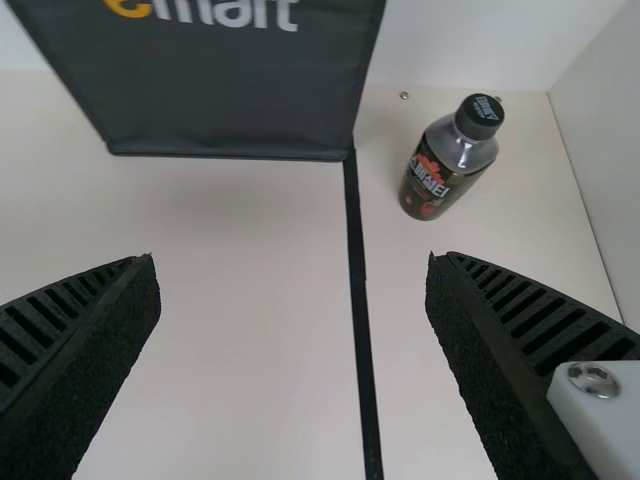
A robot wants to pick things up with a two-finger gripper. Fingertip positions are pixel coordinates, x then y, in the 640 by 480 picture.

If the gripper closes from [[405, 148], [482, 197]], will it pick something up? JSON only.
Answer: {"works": false, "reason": "misses"}

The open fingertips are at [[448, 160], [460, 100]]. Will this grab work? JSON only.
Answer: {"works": true}

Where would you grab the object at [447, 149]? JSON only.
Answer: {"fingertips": [[446, 101], [504, 157]]}

